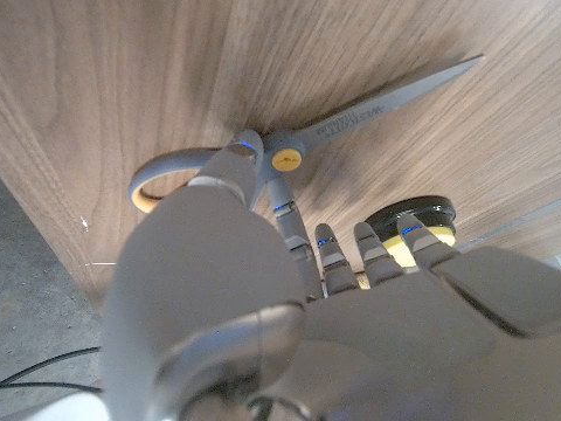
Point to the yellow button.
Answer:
(437,218)

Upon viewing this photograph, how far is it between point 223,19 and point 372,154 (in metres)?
0.103

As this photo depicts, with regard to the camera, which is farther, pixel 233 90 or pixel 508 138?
pixel 508 138

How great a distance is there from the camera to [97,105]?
11.4 centimetres

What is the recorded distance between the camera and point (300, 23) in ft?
0.318

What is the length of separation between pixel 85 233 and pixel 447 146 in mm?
258

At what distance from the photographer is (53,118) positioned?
0.382 ft

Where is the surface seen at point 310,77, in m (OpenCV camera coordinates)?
(0.013, -0.052, 0.114)

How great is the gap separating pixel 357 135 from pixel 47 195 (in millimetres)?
188

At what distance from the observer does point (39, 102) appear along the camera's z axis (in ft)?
0.361

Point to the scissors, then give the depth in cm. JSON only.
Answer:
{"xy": [369, 111], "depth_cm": 12.8}

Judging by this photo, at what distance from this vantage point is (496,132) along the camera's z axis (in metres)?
0.153

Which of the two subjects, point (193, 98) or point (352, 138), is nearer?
point (193, 98)

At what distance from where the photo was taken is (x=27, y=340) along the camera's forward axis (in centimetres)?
61.0

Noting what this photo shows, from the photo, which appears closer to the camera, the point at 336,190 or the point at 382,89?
the point at 382,89

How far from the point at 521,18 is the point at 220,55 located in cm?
11.6

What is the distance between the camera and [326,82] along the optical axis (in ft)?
0.381

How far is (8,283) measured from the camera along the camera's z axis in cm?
64.1

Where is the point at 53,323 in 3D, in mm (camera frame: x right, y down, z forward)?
(-584, 267, 645)
